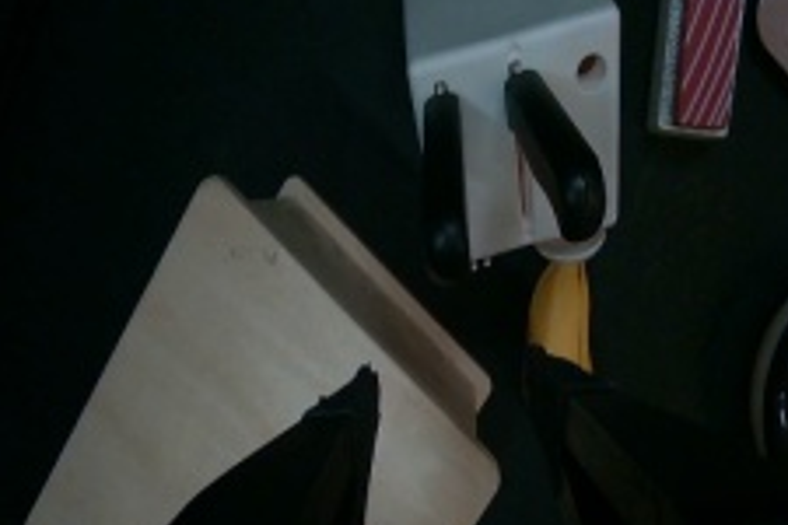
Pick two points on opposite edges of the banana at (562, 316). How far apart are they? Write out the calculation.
True span ≈ 3.2 cm
Edges: (530, 316), (590, 316)
Span in pixels = 590 - 530 = 60 px
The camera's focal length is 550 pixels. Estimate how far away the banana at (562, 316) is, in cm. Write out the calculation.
Depth = focal length × true span / span in pixels = 550 × 3.2 / 60 = 29.3 cm
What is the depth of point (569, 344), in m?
0.294
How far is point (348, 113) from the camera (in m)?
0.313
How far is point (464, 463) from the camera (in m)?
0.219
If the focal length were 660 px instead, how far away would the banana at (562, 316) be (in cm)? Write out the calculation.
Depth = focal length × true span / span in pixels = 660 × 3.2 / 60 = 35.2 cm
